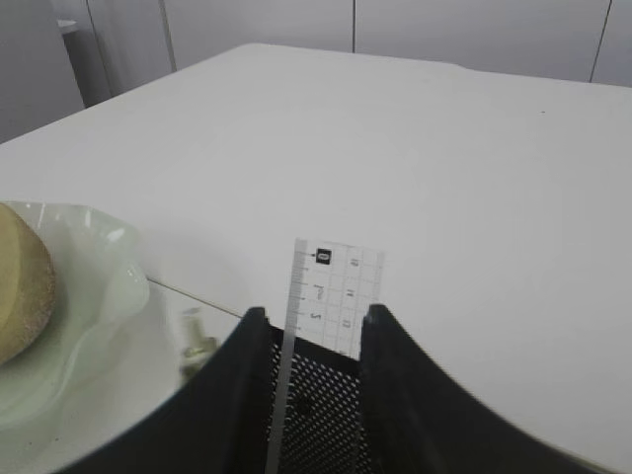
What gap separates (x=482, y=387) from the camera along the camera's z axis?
0.903 ft

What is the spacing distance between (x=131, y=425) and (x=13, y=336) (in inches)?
3.52

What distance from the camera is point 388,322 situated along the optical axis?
0.346 feet

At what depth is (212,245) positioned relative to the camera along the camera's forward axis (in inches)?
15.84

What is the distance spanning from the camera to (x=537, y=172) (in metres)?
0.47

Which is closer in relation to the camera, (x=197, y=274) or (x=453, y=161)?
(x=197, y=274)

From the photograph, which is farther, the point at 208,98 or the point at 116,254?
the point at 208,98

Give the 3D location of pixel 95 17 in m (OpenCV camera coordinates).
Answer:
(-0.595, -0.538, 1.306)

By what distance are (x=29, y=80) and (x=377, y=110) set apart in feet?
2.97

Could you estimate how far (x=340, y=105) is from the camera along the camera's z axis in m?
0.66

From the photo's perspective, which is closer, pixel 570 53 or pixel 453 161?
pixel 453 161

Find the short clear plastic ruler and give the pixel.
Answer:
(335, 297)

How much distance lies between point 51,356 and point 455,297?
0.27 meters

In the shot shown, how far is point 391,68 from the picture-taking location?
775mm

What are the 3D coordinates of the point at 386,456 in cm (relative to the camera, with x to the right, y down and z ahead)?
(1.3, 4.4, 9.0)

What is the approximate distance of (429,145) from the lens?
53.7 centimetres

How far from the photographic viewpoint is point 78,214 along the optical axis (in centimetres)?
35.4

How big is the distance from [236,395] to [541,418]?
0.23 m
